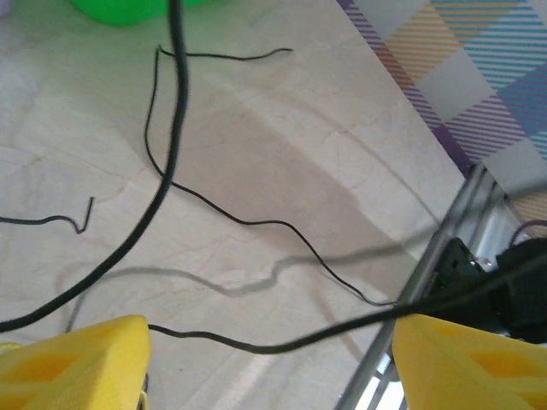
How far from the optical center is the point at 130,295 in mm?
220

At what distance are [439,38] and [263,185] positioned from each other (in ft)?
1.386

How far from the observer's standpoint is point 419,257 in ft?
1.285

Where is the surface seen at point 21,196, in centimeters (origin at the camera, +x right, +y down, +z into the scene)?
(-15.4, -0.6, 20.7)

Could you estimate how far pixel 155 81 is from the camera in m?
0.288

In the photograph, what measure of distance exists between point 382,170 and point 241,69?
207 millimetres

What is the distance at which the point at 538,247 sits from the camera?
28.9 centimetres

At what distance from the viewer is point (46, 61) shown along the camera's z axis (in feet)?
0.805

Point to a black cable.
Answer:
(257,347)

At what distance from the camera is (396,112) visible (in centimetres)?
48.4

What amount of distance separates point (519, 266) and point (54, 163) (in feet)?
1.242

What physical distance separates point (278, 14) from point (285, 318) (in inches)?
14.28

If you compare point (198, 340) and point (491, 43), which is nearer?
point (198, 340)

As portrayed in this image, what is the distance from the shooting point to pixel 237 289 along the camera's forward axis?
0.260 meters

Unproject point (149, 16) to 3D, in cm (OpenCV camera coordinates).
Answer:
(-10.6, -16.8, 29.4)

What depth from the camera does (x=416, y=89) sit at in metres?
0.579

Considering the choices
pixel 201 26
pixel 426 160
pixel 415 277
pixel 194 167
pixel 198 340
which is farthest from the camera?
pixel 426 160

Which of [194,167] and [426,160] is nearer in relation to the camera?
[194,167]
